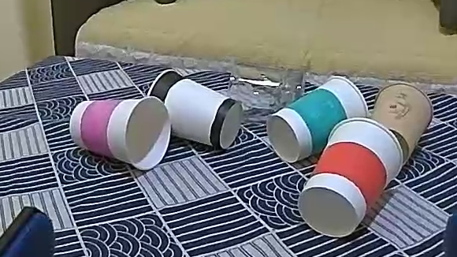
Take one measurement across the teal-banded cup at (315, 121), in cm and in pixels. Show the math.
Actual span ≈ 10.8 cm
Endpoints: (273, 148), (360, 94)
Span in pixels = √((360 − 273)² + (148 − 94)²) = 102 px
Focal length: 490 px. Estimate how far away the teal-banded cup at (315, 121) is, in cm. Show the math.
Distance from the camera = focal length × actual span / span in pixels = 490 × 10.8 / 102 = 51.9 cm
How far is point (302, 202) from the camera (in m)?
0.383
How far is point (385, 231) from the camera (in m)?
0.384
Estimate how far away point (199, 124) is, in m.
0.498
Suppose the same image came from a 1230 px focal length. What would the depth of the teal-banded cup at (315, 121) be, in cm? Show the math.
Distance from the camera = focal length × actual span / span in pixels = 1230 × 10.8 / 102 = 130.2 cm
